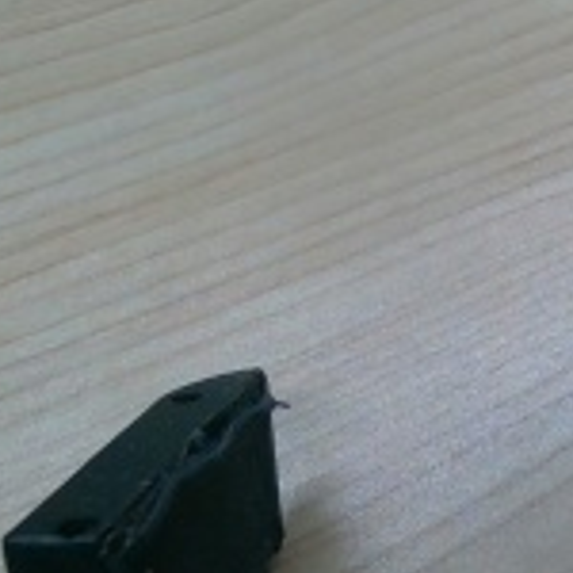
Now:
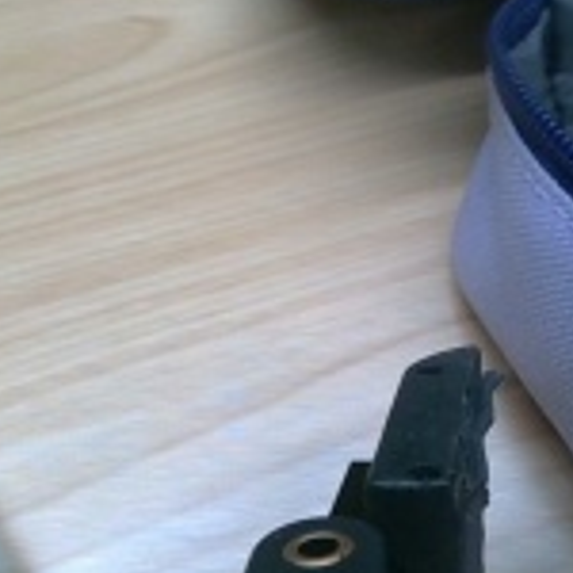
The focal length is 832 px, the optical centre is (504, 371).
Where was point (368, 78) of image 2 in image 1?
out of view
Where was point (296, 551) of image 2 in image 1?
on the gripper
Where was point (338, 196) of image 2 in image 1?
out of view
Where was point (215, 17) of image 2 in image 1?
out of view
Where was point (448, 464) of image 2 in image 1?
on the gripper
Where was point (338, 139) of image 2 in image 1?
out of view
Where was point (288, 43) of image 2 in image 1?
out of view
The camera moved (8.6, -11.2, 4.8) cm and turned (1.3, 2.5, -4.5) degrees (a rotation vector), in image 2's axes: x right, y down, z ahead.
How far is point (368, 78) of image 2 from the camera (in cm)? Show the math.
In image 1: out of view, so can't triangulate
Depth by eye ≈ 17.5 cm
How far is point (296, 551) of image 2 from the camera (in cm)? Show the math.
In image 1: it moves with the camera, so can't triangulate
Depth by eye ≈ 6.9 cm
